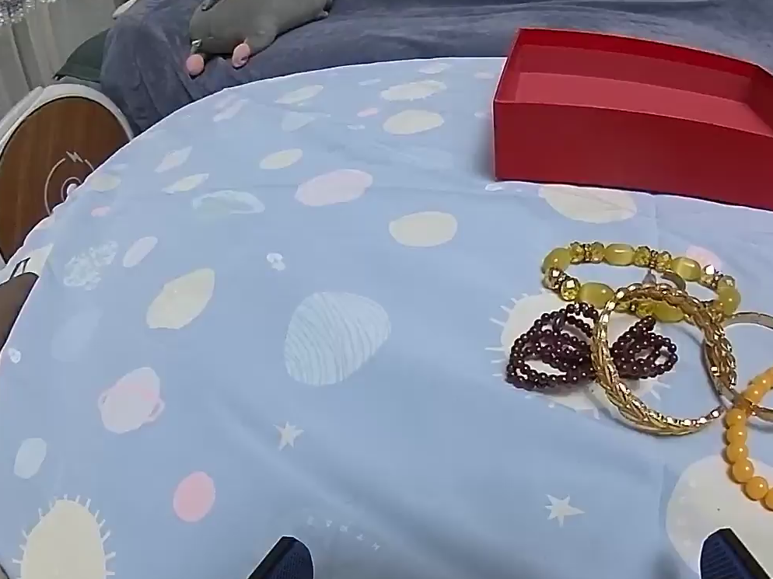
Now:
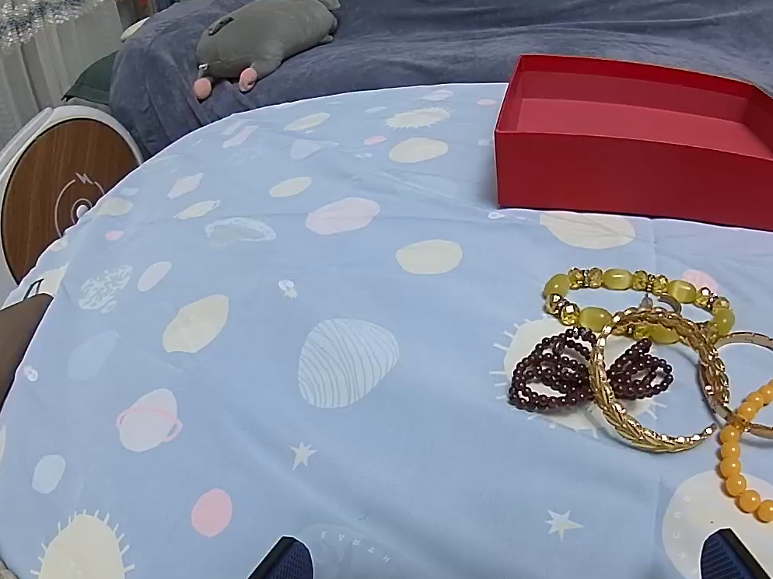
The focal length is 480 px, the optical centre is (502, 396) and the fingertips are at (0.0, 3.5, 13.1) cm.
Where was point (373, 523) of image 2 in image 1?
[362, 508]
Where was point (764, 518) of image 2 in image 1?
[771, 506]
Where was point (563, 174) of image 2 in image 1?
[563, 147]
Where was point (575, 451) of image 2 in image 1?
[575, 433]
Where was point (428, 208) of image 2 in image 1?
[423, 180]
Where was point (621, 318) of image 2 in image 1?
[625, 294]
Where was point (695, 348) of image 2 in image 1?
[700, 327]
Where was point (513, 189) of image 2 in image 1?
[511, 160]
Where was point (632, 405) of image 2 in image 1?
[635, 384]
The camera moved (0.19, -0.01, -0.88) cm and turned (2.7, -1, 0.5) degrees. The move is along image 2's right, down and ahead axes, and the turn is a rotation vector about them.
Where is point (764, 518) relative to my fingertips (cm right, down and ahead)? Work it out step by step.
Match in image 1: (771, 506)
Lens distortion: significant, but it mostly cancels in the depth
With the camera's turn undone = (771, 506) rotated by (-2.7, 1, -0.5) degrees = (787, 529)
Disparity in x = 787 − 764 = 23 px
Pixels from centre = 787 − 502 = 285 px
Depth = (focal length × move right − pixels from centre × move ahead) ÷ disparity = (480 × 0.19 − 285 × (-0.88)) ÷ 23 = (91.2 − (-250.8)) ÷ 23 = 342 ÷ 23 = 14.9 cm
Right of the camera ≈ 9.3 cm
Down from the camera ≈ 4.4 cm
Offset = (right, down, depth) − fingertips = (9.3, 4.4, 14.9) − (0.0, 3.5, 13.1) = (9.3, 0.9, 1.8) cm
Would closing now pinch that exact spot? no
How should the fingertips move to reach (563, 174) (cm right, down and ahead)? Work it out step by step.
Match in image 1: (563, 147)
Lens distortion: too large to triangulate
Estimated depth ≈ 24.4 cm
Right of the camera ≈ 3.4 cm
Down from the camera ≈ -12.3 cm
Offset = (right, down, depth) − fingertips = (3.4, -12.3, 24.4) − (0.0, 3.5, 13.1) = (3.4, -15.8, 11.3) cm
Would closing now pinch that exact spot? no
